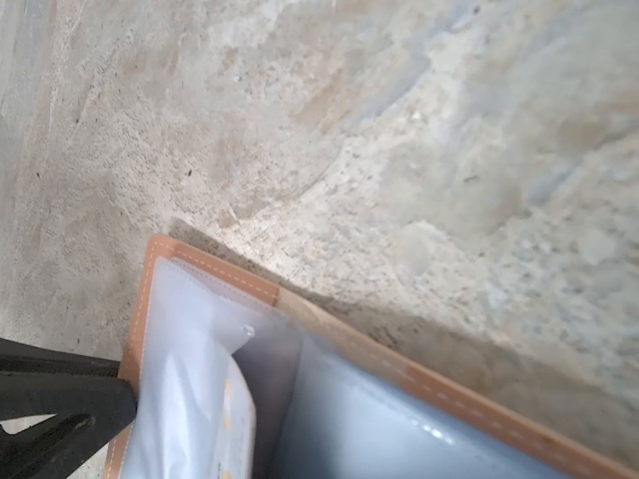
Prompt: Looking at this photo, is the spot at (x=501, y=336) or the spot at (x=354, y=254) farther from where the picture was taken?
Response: The spot at (x=354, y=254)

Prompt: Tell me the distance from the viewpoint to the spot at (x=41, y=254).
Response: 22.7 cm

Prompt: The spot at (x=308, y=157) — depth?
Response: 11.8 cm

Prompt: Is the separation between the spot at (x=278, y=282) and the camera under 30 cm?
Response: Yes

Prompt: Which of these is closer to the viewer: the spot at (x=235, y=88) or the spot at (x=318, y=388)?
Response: The spot at (x=318, y=388)

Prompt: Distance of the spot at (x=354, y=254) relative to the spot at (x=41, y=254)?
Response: 21.3 cm

